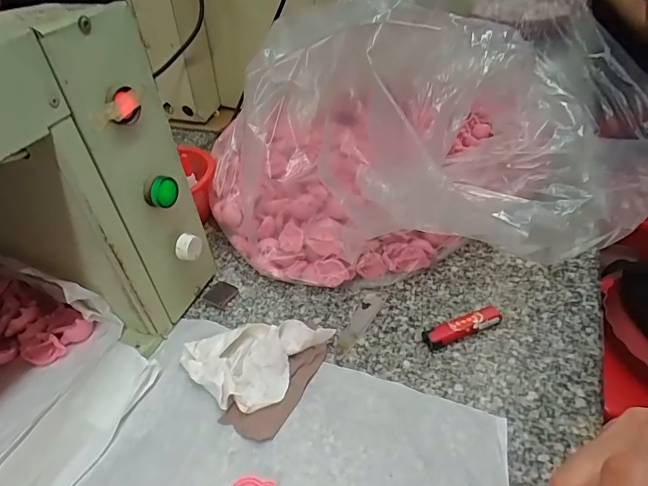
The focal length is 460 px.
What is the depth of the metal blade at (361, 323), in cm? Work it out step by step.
Endpoints: (379, 293), (337, 354)
True span ≈ 7.4 cm
Span in the image = sqrt((379 - 337)^2 + (354 - 293)^2) = 74 px
Distance = focal length * true span / span in the image = 460 * 7.4 / 74 = 46.0 cm
